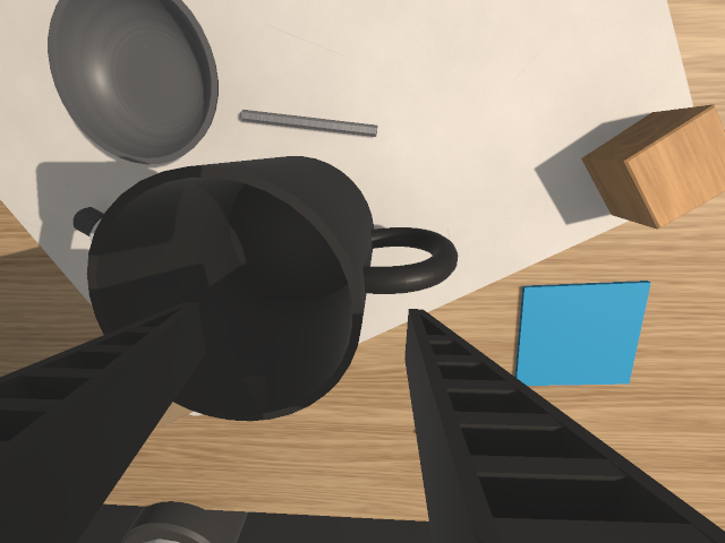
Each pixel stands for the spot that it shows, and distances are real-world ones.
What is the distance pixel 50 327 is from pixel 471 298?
288mm

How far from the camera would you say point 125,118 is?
0.610 feet

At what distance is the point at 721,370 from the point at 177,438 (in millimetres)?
379

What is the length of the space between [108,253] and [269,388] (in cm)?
7.3

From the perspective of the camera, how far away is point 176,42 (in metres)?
0.17

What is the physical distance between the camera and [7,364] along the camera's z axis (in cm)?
25.8

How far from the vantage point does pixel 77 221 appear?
0.643 feet

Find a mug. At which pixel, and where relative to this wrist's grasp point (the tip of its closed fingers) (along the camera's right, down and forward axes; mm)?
(255, 275), offset (-48, -16, 107)

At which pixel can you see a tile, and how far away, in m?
(580, 333), 0.215 m

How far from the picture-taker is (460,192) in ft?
0.64

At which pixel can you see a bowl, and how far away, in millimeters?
(134, 75), 181 millimeters

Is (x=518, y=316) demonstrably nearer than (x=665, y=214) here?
No

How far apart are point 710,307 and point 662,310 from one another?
0.03 metres

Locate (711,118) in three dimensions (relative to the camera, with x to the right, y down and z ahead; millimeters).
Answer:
(141, -62, 141)

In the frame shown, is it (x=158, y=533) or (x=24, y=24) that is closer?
(x=24, y=24)

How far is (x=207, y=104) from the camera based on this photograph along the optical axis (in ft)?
0.58

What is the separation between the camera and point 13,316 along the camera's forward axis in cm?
24.3

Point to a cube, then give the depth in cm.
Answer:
(662, 165), 14.9 cm

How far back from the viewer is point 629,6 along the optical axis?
161 millimetres

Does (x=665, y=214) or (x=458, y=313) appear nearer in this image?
(x=665, y=214)

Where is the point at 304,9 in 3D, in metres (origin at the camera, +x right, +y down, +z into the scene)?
(-0.028, -0.127, 0.170)
